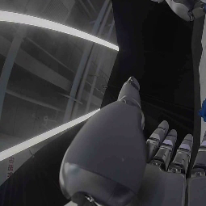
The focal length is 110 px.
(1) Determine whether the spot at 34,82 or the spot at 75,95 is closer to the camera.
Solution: the spot at 34,82
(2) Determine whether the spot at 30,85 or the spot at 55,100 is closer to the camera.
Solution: the spot at 30,85
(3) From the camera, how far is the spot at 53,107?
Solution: 7.9 ft
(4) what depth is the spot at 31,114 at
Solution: 7.3 ft
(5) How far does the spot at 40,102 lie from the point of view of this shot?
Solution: 7.3 ft
